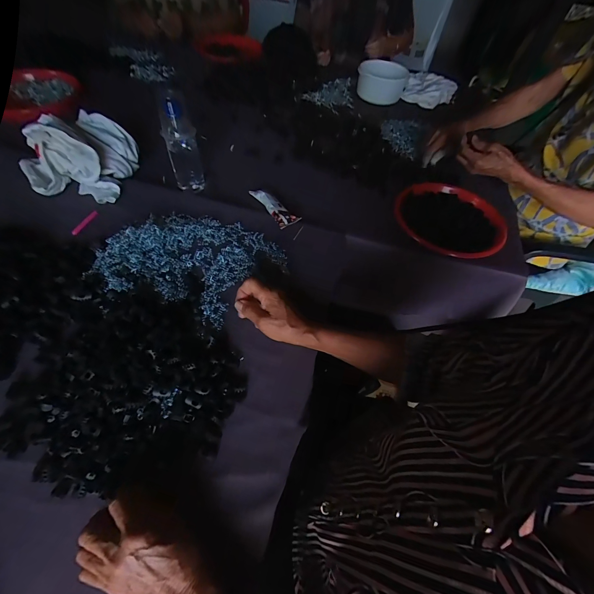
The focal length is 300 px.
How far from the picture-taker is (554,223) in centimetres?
69.0

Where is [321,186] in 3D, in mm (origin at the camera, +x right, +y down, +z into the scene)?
(66, -289, 783)

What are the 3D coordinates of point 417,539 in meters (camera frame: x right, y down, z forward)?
(0.080, 0.161, 0.198)

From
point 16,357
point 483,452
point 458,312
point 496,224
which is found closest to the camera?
point 483,452

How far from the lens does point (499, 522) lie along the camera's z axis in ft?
0.535

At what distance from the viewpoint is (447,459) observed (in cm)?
21.6

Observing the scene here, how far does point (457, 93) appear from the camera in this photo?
1.047 m

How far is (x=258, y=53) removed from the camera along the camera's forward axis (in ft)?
3.200

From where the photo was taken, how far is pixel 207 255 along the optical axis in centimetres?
53.6

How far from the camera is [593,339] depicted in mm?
200

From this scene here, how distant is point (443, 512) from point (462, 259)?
1.668 ft

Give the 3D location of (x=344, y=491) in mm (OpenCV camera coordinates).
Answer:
(52, 212, 324)

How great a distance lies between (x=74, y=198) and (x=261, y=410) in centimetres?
55.6

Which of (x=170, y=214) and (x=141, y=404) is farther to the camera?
(x=170, y=214)

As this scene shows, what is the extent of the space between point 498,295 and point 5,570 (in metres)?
0.853

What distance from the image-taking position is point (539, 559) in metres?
0.141

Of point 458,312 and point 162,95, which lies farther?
point 458,312

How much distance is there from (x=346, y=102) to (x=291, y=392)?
1005mm

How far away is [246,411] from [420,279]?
1.645 ft

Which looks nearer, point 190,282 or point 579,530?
point 579,530

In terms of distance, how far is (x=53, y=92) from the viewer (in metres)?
0.855

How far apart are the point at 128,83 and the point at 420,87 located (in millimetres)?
967

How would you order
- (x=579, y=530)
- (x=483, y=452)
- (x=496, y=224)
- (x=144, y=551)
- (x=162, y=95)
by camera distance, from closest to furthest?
(x=579, y=530) < (x=483, y=452) < (x=144, y=551) < (x=162, y=95) < (x=496, y=224)
